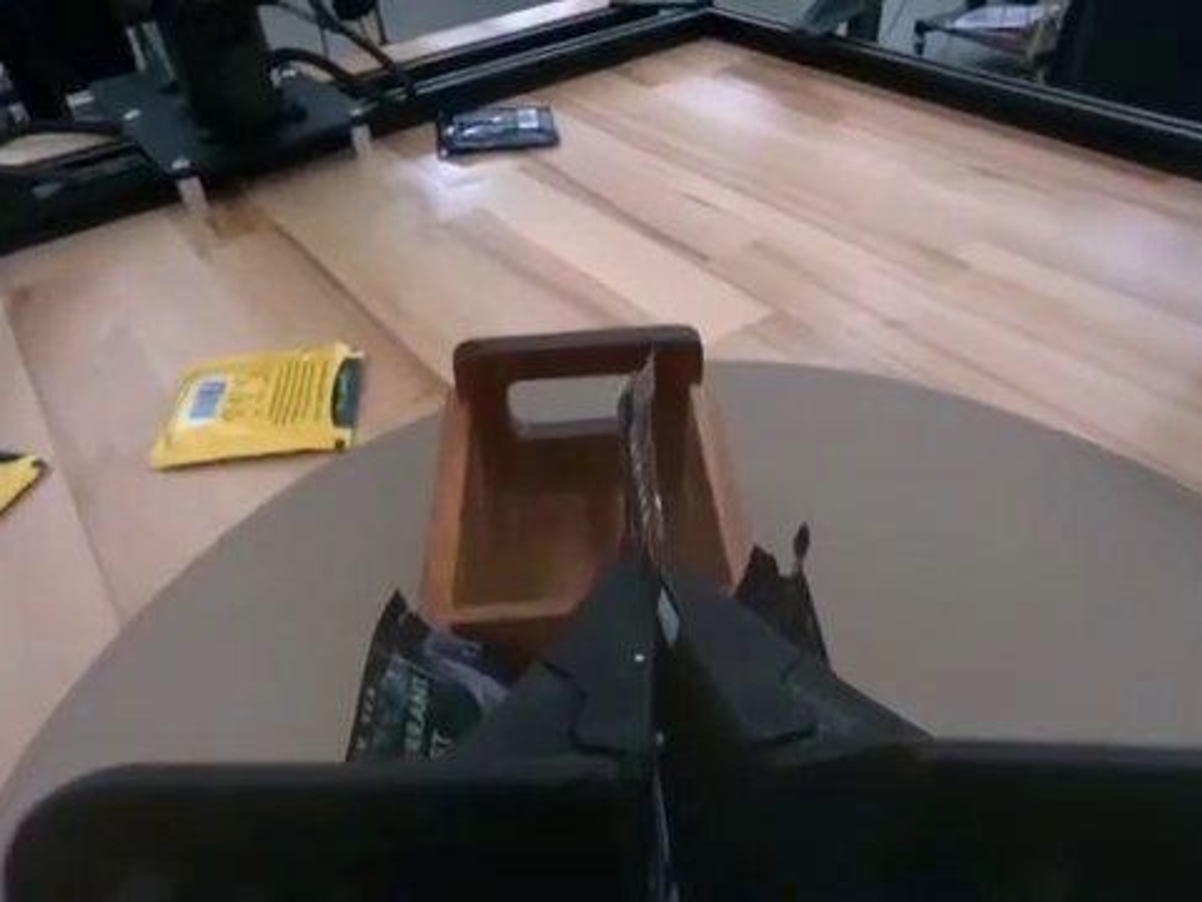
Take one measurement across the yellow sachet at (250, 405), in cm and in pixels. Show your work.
Real size ~ 7.2 cm
Edge pixels: (171, 414), (358, 394)
Apparent size = sqrt((358 - 171)**2 + (414 - 394)**2) = 188 px
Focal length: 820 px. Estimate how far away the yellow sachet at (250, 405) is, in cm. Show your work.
Depth = focal length * real size / apparent size = 820 * 7.2 / 188 = 31.4 cm
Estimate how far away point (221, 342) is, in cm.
35.8
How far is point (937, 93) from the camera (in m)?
0.51
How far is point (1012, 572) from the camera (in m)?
0.24
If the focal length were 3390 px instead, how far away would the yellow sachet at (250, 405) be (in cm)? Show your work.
Depth = focal length * real size / apparent size = 3390 * 7.2 / 188 = 129.8 cm
